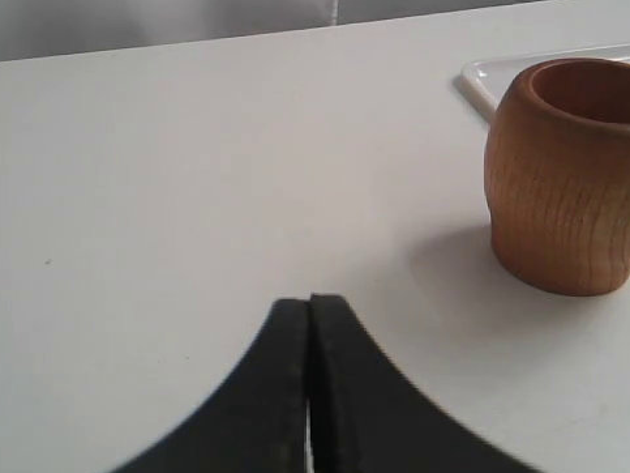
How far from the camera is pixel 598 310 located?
0.350 metres

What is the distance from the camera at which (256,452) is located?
68 mm

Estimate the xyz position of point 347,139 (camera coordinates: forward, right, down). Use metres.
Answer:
(0.495, 0.025, -0.076)

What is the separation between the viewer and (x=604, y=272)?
336mm

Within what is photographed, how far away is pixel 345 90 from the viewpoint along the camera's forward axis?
0.551 meters

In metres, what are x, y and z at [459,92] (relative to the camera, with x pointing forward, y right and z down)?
(0.540, 0.122, -0.122)

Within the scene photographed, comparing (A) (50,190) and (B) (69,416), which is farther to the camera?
(A) (50,190)

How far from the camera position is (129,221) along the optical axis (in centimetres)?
43.7

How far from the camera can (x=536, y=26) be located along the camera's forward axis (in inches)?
24.74

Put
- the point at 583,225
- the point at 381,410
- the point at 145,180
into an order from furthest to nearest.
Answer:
the point at 145,180
the point at 583,225
the point at 381,410

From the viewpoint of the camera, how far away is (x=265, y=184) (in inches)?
18.00

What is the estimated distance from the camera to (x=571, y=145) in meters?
0.290

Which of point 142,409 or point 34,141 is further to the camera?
point 34,141

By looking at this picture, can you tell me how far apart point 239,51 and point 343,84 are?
0.409ft

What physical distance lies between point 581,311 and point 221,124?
1.006ft

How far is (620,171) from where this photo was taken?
0.285 meters

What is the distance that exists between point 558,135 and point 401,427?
0.818ft

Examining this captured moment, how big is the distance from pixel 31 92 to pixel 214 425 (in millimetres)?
581

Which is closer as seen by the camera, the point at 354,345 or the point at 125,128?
the point at 354,345

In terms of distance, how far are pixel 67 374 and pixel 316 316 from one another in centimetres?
28.9

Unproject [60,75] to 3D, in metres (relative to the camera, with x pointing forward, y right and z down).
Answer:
(0.598, -0.241, -0.152)

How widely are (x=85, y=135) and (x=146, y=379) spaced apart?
0.254 metres

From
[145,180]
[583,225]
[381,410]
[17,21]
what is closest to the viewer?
[381,410]
